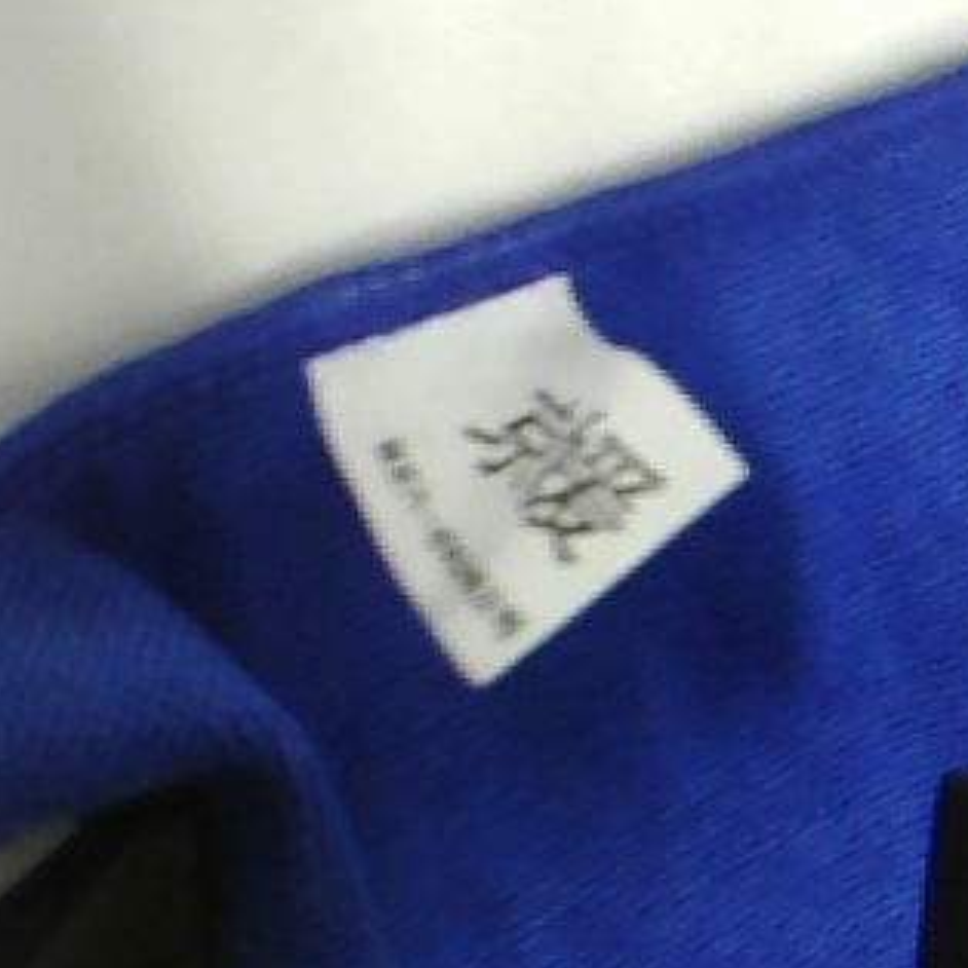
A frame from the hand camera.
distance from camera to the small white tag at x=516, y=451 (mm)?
119 mm

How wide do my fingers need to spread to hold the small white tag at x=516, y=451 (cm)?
2.5 cm

